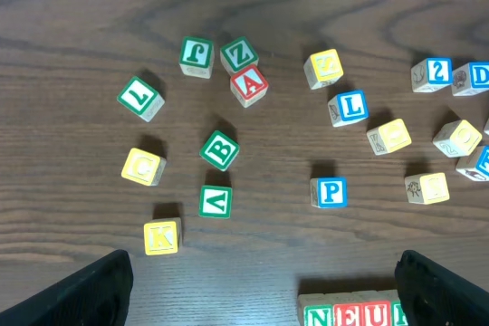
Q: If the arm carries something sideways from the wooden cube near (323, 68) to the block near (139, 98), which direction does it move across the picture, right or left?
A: Left.
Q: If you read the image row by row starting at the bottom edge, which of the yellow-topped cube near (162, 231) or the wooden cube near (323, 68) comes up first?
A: The yellow-topped cube.
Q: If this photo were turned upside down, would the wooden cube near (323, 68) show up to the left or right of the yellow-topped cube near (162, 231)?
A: Left.
